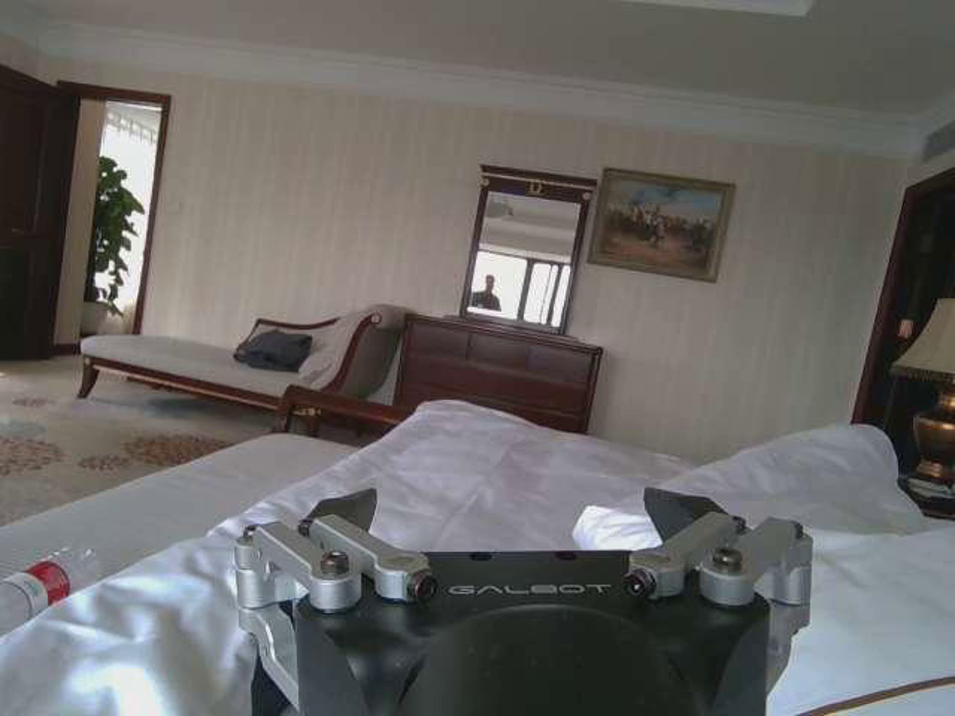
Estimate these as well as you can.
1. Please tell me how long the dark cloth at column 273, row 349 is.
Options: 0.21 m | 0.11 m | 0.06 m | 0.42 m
0.42 m
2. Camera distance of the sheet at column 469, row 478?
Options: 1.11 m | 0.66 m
1.11 m
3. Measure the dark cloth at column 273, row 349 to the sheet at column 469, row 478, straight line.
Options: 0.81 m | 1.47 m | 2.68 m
2.68 m
